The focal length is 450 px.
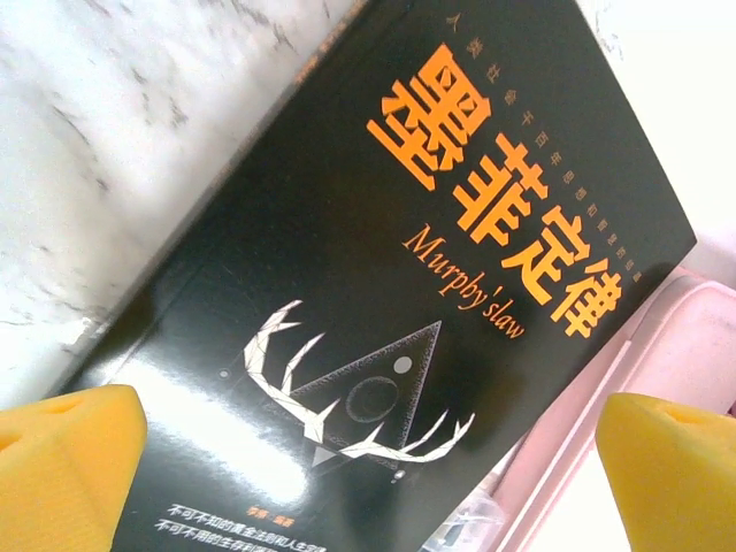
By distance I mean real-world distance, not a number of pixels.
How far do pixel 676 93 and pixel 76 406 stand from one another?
0.199m

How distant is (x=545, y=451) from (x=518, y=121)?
14.8cm

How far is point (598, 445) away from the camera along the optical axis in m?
0.094

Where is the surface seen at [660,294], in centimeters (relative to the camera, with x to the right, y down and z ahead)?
(11.2, 0.8, 16.9)

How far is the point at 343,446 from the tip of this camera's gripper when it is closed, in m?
0.052

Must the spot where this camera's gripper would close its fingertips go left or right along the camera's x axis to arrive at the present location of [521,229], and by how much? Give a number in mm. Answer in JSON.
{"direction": "right", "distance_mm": 45}

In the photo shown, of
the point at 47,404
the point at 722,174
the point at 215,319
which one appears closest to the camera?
the point at 47,404

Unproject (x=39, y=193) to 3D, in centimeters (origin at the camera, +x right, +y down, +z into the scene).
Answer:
(-7.2, -1.8, 9.8)

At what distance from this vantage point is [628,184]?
0.464 ft

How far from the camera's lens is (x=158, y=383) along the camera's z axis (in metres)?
0.111

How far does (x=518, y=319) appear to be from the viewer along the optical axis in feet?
0.480

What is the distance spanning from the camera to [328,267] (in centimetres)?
11.5

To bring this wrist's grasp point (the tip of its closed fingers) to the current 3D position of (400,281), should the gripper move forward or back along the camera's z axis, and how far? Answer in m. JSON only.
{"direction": "forward", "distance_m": 0.029}

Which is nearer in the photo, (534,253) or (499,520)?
(534,253)

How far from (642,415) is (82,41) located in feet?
0.429

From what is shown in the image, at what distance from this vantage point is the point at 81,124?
3.79 inches

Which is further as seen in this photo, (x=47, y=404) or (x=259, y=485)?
(x=259, y=485)

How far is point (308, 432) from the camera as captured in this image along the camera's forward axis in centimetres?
13.3

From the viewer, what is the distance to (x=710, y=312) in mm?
171

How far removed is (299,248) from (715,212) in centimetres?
18.8

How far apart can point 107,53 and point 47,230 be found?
0.042 m

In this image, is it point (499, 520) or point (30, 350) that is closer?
point (30, 350)

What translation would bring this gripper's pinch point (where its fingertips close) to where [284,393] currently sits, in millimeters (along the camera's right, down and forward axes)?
(-24, 3, 30)

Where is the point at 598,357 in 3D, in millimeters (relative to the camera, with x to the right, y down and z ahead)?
(91, 32, 174)

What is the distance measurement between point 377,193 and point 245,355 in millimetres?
54

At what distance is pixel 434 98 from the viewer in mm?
107

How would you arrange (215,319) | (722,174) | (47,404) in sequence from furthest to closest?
(722,174)
(215,319)
(47,404)
